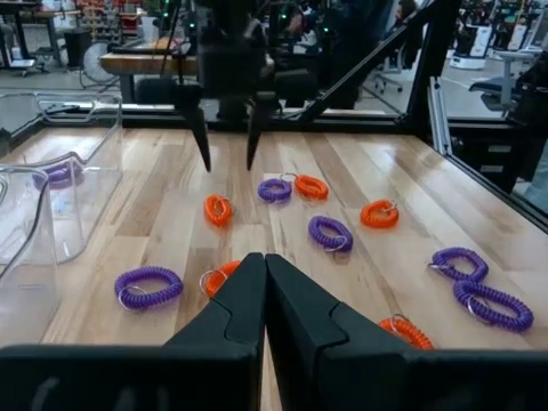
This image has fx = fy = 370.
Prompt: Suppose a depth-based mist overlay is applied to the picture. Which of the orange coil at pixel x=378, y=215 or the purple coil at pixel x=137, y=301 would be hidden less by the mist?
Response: the purple coil

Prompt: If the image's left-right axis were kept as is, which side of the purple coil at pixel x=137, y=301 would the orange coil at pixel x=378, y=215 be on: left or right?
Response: right

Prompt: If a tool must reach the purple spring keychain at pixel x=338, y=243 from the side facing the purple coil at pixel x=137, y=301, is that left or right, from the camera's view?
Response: left

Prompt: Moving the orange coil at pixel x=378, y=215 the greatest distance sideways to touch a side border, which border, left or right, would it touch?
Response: left

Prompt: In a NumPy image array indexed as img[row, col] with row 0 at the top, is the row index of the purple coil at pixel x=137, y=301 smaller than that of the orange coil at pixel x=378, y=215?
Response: no

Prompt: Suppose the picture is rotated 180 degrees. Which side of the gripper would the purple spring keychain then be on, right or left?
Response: left

